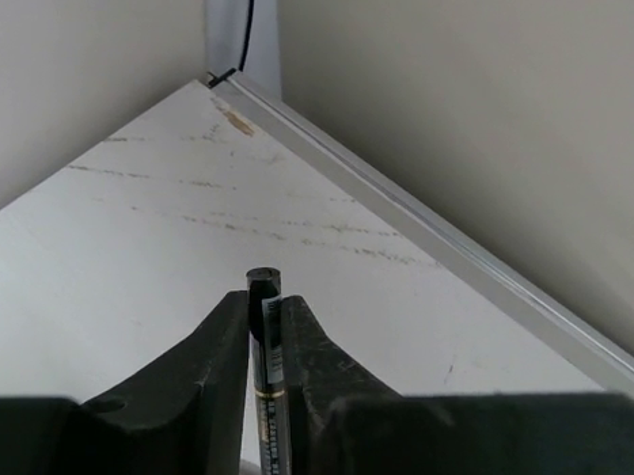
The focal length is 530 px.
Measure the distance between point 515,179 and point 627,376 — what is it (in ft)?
0.524

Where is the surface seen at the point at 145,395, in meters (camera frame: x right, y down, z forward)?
(-0.025, 0.023, 0.077)

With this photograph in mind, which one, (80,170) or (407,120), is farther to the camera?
(407,120)

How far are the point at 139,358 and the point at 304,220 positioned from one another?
150 mm

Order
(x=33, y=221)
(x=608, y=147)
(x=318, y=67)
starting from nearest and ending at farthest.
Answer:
(x=608, y=147) → (x=33, y=221) → (x=318, y=67)

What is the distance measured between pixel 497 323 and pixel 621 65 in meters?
0.176

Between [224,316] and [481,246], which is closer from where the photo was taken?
[224,316]

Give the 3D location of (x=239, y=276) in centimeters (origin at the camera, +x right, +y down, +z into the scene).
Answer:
(-5.2, 2.6, 35.5)

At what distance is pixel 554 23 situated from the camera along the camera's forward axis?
0.301 metres

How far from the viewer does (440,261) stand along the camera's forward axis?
0.394m

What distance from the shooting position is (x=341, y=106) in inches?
19.00

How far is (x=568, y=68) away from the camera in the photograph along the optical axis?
311 millimetres

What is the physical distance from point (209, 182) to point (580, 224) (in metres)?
0.261

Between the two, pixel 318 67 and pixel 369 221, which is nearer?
pixel 369 221

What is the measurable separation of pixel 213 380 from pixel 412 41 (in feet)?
1.138

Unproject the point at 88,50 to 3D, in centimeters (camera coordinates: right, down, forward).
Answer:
(-15.3, -12.5, 34.7)

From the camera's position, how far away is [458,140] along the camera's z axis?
40.6 centimetres

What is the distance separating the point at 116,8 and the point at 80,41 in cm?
3.3

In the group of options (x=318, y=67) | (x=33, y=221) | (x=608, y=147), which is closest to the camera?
(x=608, y=147)

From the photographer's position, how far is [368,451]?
1.28 inches

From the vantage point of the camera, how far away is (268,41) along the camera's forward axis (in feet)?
1.595

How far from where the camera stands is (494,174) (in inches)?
15.76

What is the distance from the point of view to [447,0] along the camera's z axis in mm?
341
